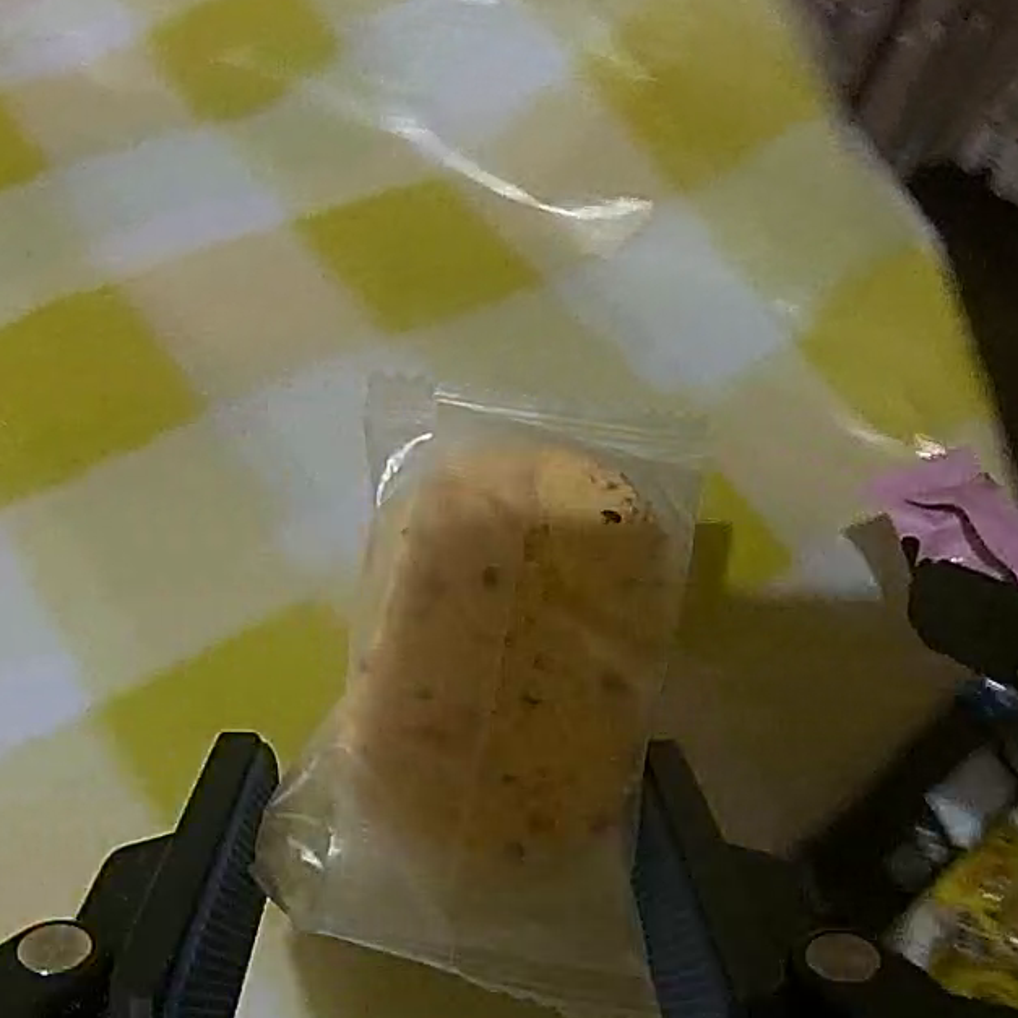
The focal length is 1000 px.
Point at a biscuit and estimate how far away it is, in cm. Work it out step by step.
Pixel: (528, 580)
Edges: (371, 623), (654, 680)
Apparent size = √((654 − 371)² + (680 − 623)²) = 289 px
True size ≈ 3.4 cm
Distance from the camera = focal length × true size ÷ apparent size = 1000 × 3.4 ÷ 289 = 11.8 cm
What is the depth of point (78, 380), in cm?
24.1
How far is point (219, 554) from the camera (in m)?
0.221
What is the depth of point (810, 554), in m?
0.252
